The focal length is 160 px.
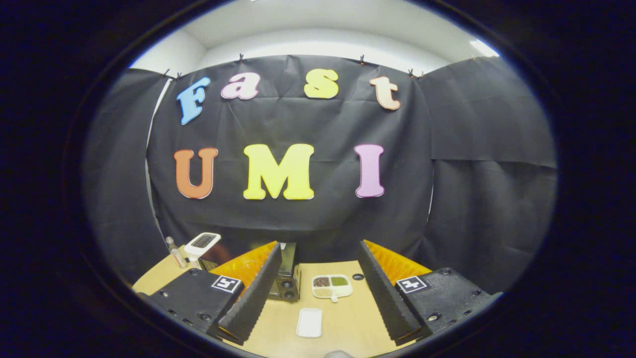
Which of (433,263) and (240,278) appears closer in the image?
(240,278)

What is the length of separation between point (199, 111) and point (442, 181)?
4.967 ft

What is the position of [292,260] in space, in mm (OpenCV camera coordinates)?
(-99, 297, 459)

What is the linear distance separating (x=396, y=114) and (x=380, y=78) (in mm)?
304

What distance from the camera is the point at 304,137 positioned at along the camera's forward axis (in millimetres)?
772

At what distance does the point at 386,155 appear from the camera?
791mm

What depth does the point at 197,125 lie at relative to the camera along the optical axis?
2.142 feet

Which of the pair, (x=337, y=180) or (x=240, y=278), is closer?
(x=240, y=278)

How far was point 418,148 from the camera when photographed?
81.1 cm

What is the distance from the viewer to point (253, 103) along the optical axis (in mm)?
708

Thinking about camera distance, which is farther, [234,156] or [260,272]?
[234,156]

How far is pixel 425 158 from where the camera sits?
2.678 feet

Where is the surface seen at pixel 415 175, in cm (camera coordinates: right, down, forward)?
(54.2, -3.7, 82.7)

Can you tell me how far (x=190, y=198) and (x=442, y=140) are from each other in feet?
4.90

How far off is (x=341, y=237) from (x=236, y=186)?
0.62 m

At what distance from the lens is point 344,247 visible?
806 millimetres

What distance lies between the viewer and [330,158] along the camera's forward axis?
2.583 feet
